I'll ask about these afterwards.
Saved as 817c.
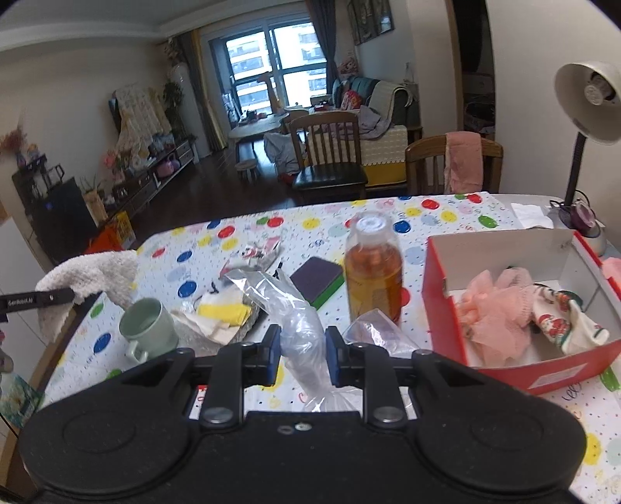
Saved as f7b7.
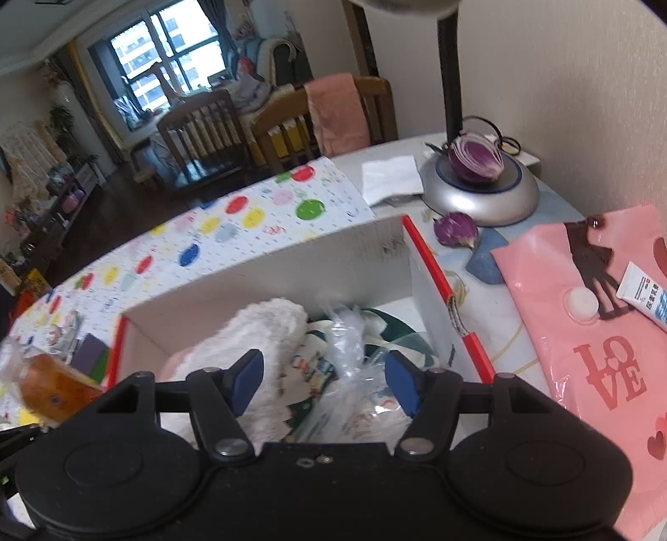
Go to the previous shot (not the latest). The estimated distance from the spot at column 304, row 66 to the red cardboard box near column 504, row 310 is 4799 mm.
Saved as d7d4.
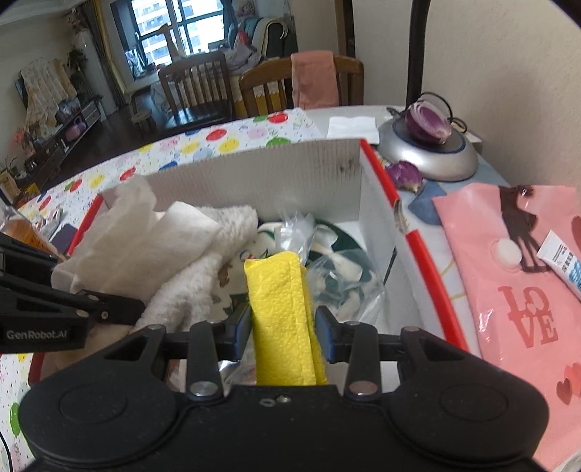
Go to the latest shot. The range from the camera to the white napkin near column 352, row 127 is 425 mm.
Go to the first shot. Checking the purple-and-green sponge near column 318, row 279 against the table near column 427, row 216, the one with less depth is the purple-and-green sponge.
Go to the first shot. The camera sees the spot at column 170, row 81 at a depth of 3516 mm.
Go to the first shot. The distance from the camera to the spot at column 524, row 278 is 279 mm.
